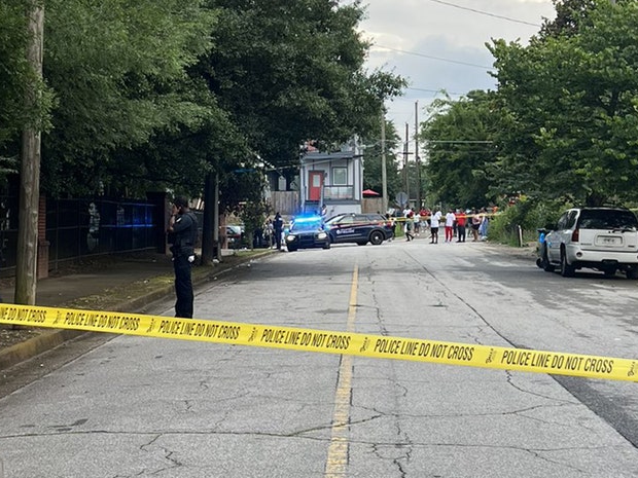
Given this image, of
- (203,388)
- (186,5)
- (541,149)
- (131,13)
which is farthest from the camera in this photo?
(541,149)

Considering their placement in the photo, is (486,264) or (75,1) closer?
(75,1)

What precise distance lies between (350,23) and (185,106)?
7300mm

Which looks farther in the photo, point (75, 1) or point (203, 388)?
point (75, 1)

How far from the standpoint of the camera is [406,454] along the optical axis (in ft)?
20.1

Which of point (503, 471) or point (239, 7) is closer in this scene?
point (503, 471)

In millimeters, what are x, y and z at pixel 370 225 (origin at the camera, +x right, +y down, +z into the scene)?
(2571, -667, 45342)

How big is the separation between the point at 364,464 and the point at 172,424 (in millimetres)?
1799

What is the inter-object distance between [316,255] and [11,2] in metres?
25.7

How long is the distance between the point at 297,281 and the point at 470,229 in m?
35.6

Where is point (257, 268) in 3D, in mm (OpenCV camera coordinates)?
(-1877, 914, 27658)

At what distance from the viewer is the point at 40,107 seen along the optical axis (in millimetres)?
10882

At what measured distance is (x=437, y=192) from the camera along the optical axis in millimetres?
69390

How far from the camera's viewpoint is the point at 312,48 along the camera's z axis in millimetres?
22574

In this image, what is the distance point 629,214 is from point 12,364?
55.0ft

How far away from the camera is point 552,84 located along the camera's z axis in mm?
23447

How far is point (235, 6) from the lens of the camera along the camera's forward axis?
22.9 m

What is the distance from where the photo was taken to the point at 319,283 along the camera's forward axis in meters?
20.9

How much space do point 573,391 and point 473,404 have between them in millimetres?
1184

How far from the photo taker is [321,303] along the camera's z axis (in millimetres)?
15801

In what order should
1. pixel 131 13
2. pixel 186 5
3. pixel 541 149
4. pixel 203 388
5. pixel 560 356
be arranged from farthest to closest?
pixel 541 149 > pixel 186 5 > pixel 131 13 > pixel 203 388 > pixel 560 356

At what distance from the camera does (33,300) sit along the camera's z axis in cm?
1200

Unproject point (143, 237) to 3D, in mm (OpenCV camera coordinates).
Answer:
(-6171, -36, 31527)
